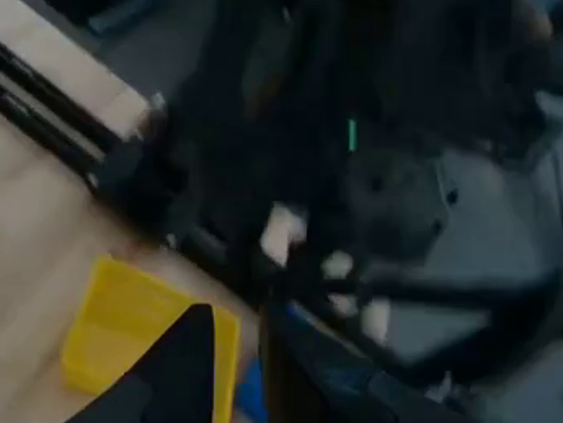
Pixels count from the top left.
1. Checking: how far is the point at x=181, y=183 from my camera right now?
approximately 57.0cm
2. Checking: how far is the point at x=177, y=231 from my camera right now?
approximately 58.4cm
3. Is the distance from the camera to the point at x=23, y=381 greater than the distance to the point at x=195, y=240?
no
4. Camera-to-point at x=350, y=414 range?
approximately 6.4cm
